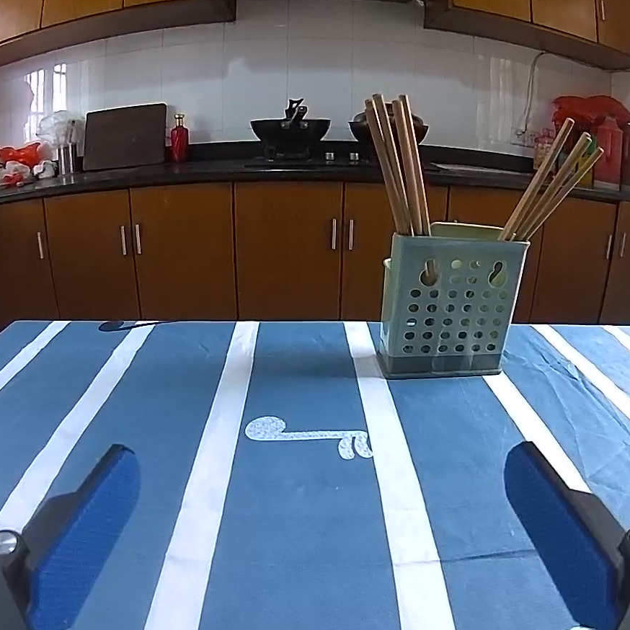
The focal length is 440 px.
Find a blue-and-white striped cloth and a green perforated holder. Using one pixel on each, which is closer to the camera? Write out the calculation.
Blue-and-white striped cloth: at (324, 593), depth ≈ 21.4 cm
Green perforated holder: at (447, 313), depth ≈ 41.9 cm
Depths: 21.4 < 41.9
Closer to the camera: blue-and-white striped cloth
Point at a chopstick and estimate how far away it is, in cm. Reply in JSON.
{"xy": [548, 161], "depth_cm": 34.3}
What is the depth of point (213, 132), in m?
1.917
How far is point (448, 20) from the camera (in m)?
1.601
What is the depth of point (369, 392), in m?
0.419
